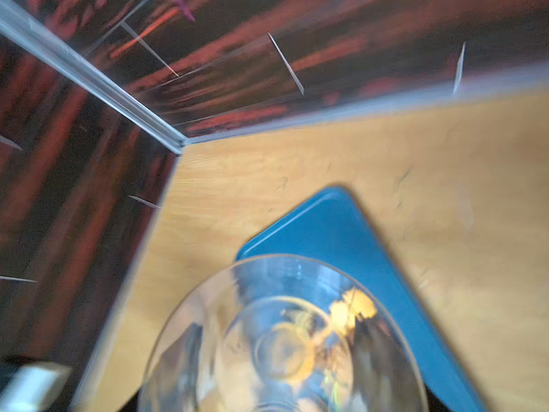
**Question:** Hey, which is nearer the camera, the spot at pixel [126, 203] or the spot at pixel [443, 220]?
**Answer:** The spot at pixel [443, 220]

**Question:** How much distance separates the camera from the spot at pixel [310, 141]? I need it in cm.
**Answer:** 41.8 centimetres

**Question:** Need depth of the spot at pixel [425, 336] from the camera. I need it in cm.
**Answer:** 23.8 centimetres

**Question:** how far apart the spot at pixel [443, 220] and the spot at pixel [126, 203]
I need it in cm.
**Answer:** 68.4 centimetres

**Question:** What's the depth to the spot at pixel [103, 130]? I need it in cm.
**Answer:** 57.1 centimetres

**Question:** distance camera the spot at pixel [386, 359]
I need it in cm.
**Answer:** 7.9 centimetres

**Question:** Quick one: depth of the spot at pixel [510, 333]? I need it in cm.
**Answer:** 20.8 centimetres

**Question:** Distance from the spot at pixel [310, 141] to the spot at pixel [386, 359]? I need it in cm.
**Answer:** 37.5 centimetres

